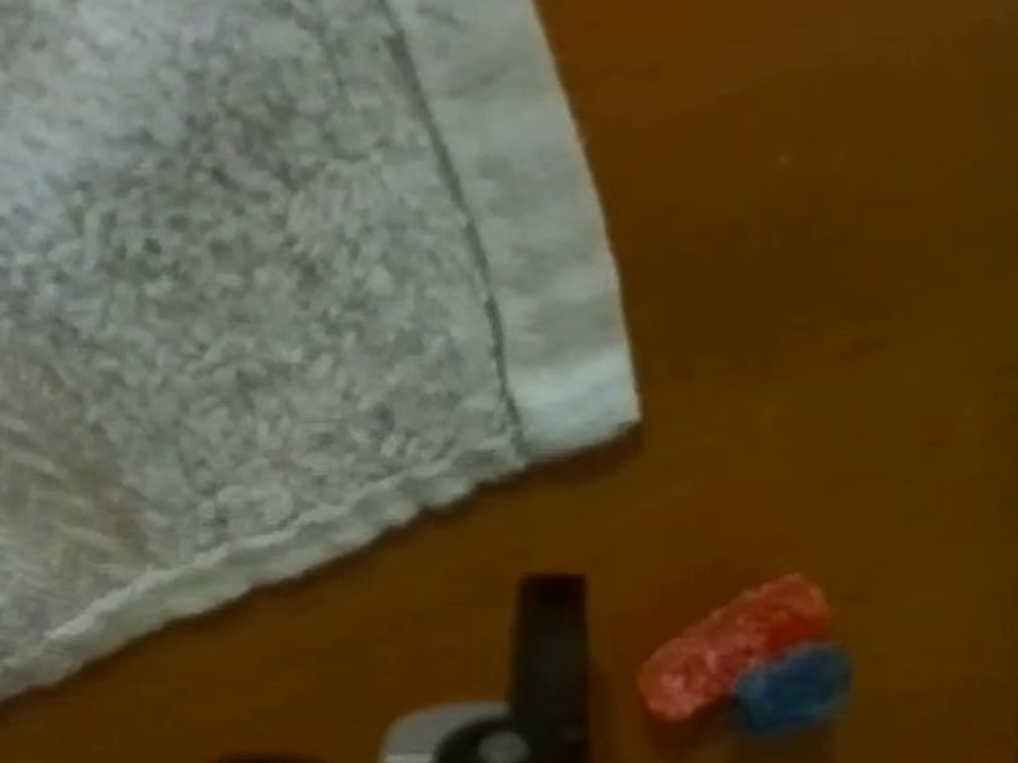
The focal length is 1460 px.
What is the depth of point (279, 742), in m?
0.185
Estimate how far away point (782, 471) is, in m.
0.182
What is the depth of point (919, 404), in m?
0.182
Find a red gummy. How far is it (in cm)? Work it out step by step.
Pixel: (776, 618)
Opposite edges: (645, 700), (820, 594)
Apparent size = √((820 − 645)² + (700 − 594)²) = 205 px
Physical size ≈ 2.6 cm
Distance from the camera = focal length × physical size / apparent size = 1460 × 2.6 / 205 = 18.5 cm
